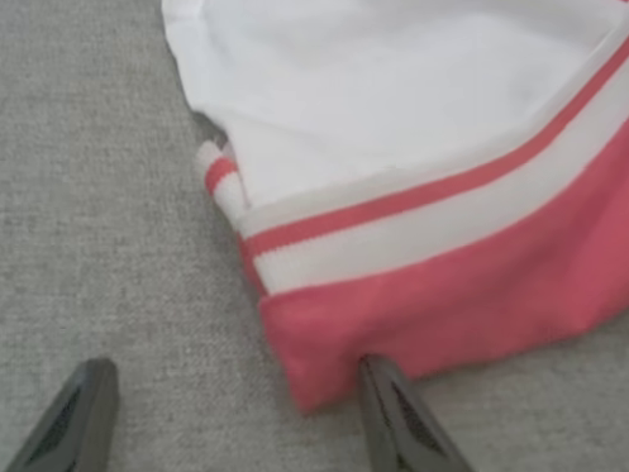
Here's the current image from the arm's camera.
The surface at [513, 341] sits 4.8 in from the camera.
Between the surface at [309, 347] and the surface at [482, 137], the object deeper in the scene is the surface at [482, 137].
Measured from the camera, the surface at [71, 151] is 5.2 in away.
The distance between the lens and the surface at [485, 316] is 4.7 in.
